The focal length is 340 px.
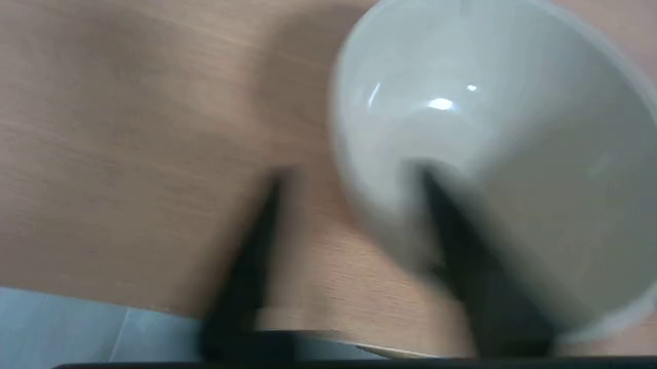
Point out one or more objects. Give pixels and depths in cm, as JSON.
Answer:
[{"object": "deep bowl", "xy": [493, 122], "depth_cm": 18.4}]

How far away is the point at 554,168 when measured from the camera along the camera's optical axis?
0.167m

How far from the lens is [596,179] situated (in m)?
0.152

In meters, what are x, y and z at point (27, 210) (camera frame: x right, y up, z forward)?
(-0.128, -0.010, 0.142)

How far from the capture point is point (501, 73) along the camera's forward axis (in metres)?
0.173

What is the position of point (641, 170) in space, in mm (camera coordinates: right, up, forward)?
(130, 7, 136)

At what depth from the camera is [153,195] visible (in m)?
0.154

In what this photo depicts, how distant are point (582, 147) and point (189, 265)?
194 mm

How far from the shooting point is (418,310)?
168 mm

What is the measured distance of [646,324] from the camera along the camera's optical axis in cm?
19.4

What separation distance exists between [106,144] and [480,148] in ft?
0.628

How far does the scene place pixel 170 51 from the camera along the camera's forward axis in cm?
17.5

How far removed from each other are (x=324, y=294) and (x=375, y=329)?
0.030 meters

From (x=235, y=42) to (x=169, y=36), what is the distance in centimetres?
3.4

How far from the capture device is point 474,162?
0.185 metres
